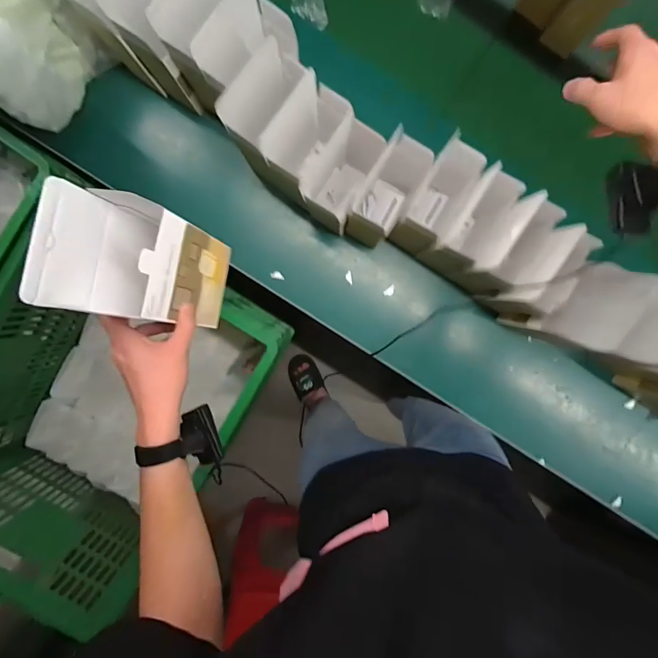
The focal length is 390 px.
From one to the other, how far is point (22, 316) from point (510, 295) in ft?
2.871

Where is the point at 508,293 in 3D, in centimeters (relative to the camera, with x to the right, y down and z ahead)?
(26.9, -5.4, 58.0)

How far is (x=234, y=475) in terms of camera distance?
4.765 feet

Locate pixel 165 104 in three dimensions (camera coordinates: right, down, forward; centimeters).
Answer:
(-30.4, -41.5, 71.7)

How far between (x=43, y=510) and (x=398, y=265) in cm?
97.5

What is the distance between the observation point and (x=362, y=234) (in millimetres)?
638

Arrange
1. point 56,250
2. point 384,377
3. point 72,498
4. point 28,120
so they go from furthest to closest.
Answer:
point 384,377 → point 72,498 → point 28,120 → point 56,250

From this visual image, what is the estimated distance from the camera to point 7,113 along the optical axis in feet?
2.012

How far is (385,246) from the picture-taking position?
0.699 metres

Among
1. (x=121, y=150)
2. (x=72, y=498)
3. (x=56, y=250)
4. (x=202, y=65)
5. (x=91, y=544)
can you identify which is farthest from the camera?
(x=72, y=498)

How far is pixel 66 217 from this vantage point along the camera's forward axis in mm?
367

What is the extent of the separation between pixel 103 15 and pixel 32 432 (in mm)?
909

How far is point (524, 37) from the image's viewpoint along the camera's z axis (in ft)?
2.353

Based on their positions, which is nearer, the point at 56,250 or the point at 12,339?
the point at 56,250

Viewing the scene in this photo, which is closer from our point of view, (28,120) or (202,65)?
(202,65)

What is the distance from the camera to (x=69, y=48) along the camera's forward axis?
0.632m

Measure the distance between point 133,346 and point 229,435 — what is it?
11.18 inches

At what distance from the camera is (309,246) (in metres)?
0.714

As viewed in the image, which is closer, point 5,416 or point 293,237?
point 293,237

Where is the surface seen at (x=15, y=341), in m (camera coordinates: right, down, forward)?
(-0.632, 0.025, 0.781)

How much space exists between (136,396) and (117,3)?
49.0 centimetres

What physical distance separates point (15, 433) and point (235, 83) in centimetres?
94.5

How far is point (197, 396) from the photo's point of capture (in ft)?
3.119
